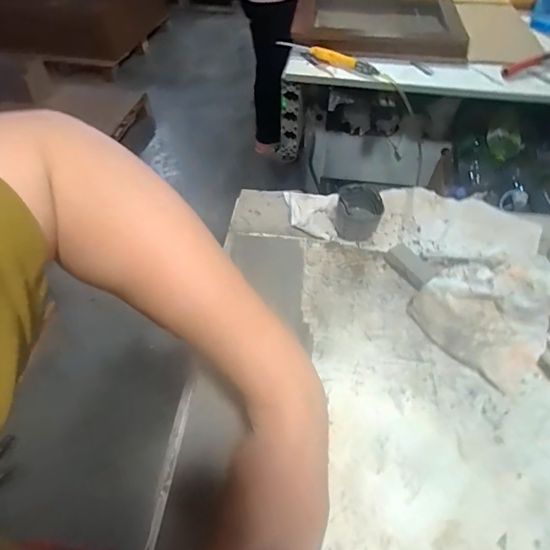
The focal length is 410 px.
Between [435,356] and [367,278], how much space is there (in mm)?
143

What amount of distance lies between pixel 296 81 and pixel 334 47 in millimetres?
159

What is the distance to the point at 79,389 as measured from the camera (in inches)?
51.77

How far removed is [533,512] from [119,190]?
18.77 inches

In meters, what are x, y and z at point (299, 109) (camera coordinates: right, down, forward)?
(0.072, -0.478, 1.176)

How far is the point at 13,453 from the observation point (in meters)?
1.126

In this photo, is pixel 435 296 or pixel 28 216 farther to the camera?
pixel 435 296

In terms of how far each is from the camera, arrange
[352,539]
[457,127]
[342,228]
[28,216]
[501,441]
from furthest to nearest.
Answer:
[457,127] > [342,228] > [501,441] > [352,539] > [28,216]

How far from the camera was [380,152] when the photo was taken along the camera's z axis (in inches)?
61.30

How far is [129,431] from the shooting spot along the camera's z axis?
1.218 metres

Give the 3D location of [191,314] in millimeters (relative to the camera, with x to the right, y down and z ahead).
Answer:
(-44, 21, 214)

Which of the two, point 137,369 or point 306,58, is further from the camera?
point 137,369

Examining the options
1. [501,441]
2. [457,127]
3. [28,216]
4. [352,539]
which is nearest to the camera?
[28,216]

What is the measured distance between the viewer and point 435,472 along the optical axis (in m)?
0.422

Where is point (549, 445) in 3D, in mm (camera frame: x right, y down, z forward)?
(299, 186, 441)

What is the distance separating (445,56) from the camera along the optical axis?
1.124m

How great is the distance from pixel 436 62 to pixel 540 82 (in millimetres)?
264

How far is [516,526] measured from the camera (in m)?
0.393

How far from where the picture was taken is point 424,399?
469mm

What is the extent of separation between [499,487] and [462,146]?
117.9cm

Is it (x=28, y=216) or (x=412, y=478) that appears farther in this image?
(x=412, y=478)

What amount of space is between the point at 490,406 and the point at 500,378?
3.9 centimetres

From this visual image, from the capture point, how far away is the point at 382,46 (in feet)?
3.727
